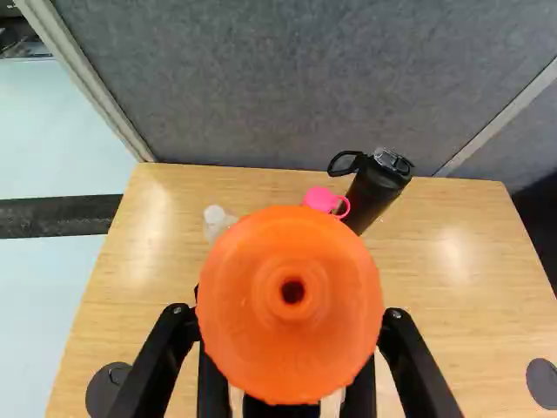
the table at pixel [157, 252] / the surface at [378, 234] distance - 52 centimetres
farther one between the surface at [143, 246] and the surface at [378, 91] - the surface at [143, 246]
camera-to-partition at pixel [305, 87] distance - 41 centimetres
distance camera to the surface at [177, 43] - 34 centimetres
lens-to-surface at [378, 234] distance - 52 centimetres
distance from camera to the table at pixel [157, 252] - 47 centimetres
